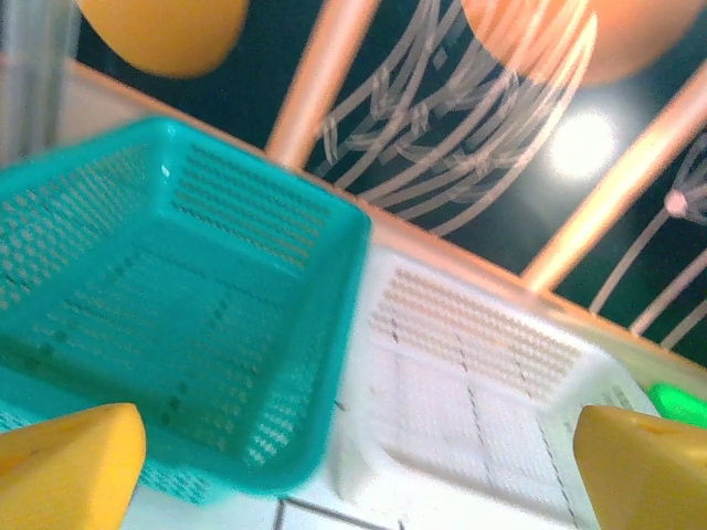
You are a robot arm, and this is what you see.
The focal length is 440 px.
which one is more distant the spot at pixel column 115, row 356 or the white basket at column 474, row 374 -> I'd go with the white basket at column 474, row 374.
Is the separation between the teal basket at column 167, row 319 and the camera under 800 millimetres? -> yes
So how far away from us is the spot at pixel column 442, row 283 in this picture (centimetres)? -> Estimated at 47.6 centimetres.
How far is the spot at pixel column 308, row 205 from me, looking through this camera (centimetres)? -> The spot at pixel column 308, row 205 sits about 49.0 centimetres away.
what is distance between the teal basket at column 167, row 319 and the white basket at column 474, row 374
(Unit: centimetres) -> The distance is about 35.0 centimetres.
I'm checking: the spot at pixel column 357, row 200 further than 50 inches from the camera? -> no
